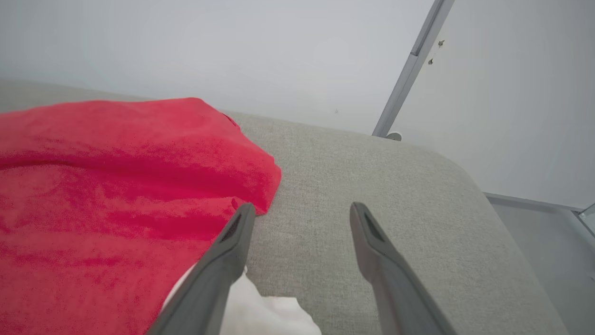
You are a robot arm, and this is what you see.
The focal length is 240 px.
As the crow flies, point 377,84 to the metal rail near 410,69 is 3 in.
Point 153,176 and point 467,160 are 30 in apart.
Looking at point 153,176 and point 498,101, the one further back is point 498,101.
The camera is separated from the metal rail near 410,69 by 19 in.
In the depth comparison of point 512,98 and point 467,160, the closer one is point 512,98.
The distance between the lens and point 174,314 is 2 in.
Point 377,84 appears at a camera distance of 19 in.
